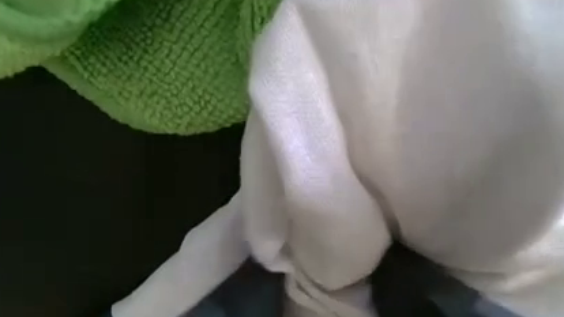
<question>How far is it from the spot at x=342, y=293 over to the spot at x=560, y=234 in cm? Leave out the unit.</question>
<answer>4.7</answer>
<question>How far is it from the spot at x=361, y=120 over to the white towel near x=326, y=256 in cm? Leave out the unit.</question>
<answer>2.8</answer>
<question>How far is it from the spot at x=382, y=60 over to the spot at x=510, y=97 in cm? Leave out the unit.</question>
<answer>2.6</answer>
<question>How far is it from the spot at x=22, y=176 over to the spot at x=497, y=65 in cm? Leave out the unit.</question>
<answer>10.9</answer>
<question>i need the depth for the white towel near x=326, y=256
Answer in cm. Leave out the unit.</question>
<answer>8.4</answer>
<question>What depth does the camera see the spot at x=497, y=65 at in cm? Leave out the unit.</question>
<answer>8.5</answer>
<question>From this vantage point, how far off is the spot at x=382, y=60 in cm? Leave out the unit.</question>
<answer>8.7</answer>
